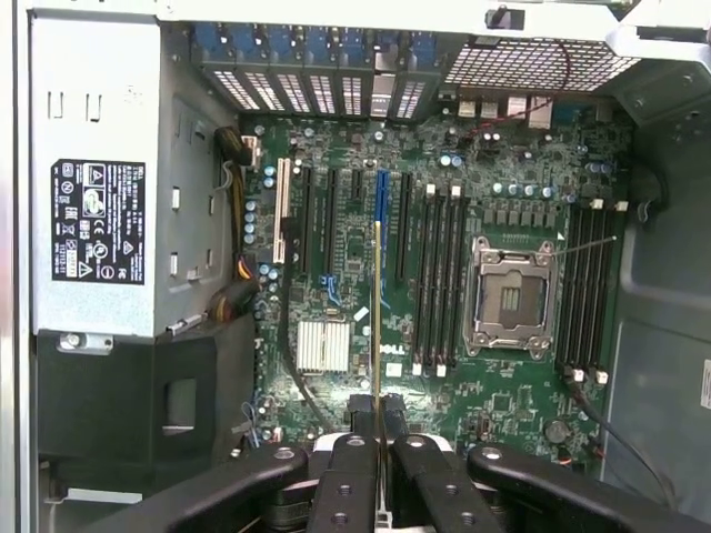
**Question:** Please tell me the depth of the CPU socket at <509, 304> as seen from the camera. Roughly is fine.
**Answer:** ~15 in

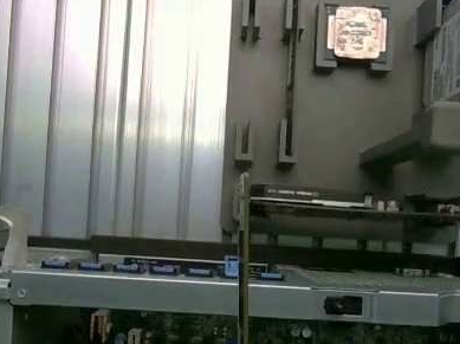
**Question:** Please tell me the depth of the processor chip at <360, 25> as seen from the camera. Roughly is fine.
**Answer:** ~15 in

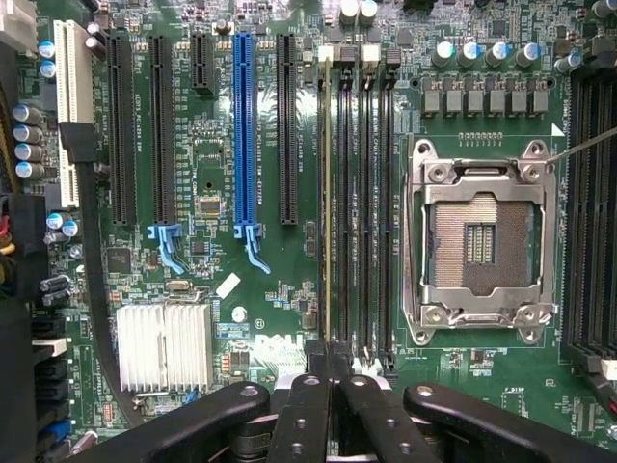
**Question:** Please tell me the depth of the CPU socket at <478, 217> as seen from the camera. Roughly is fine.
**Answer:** ~7 in

